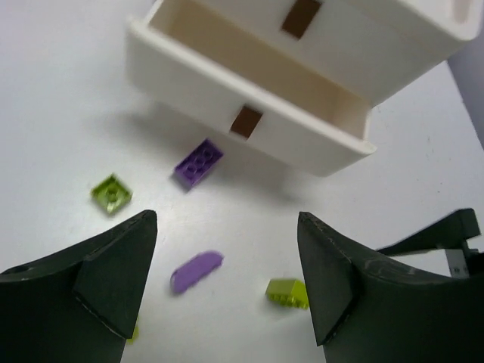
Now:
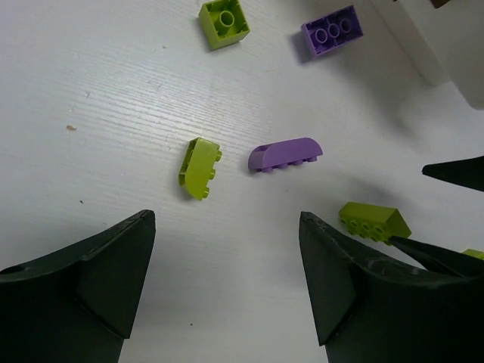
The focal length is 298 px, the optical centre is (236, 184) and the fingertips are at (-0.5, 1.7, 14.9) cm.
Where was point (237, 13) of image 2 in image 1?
[119, 185]
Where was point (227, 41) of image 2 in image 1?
[119, 204]
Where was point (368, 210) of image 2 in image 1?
[281, 285]
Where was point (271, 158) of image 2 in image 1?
[187, 277]
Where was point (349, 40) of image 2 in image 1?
[215, 161]
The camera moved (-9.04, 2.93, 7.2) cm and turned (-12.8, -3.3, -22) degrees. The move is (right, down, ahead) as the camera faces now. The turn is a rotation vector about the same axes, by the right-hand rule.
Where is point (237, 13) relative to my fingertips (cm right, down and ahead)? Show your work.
Same point in image 1: (119, 185)
Lens distortion: small
Corrected for the turn = (119, 185) rotated by (12.8, 3.3, 22) degrees = (155, 77)
Parallax in x = 155 - 237 = -82 px
Pixels from centre = 155 - 236 = -81 px
Depth = (focal length * move right - pixels from centre * move ahead) / parallax = (298 * (-9.04) - (-81) * 7.2) / (-82) = (-2693.92 - (-583.2)) / (-82) = -2110.72 / (-82) = 25.7 cm
Right of the camera ~ 0.1 cm
Down from the camera ~ -14.9 cm
Offset = (right, down, depth) - fingertips = (0.1, -14.9, 25.7) - (-0.5, 1.7, 14.9) = (0.6, -16.6, 10.8) cm
Between the fingers? no
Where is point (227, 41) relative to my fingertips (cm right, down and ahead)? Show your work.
Same point in image 1: (119, 204)
Lens distortion: small
Corrected for the turn = (119, 204) rotated by (12.8, 3.3, 22) degrees = (149, 96)
Parallax in x = 149 - 227 = -78 px
Pixels from centre = 149 - 236 = -87 px
Depth = (focal length * move right - pixels from centre * move ahead) / parallax = (298 * (-9.04) - (-87) * 7.2) / (-78) = (-2693.92 - (-626.4)) / (-78) = -2067.52 / (-78) = 26.5 cm
Right of the camera = (x - centre x) * depth / focal length = (227 - 236) * 26.5 / 298 = -0.8 cm
Down from the camera = (y - centre y) * depth / focal length = (41 - 184) * 26.5 / 298 = -12.7 cm
Offset = (right, down, depth) - fingertips = (-0.8, -12.7, 26.5) - (-0.5, 1.7, 14.9) = (-0.3, -14.4, 11.6) cm
Between the fingers? no
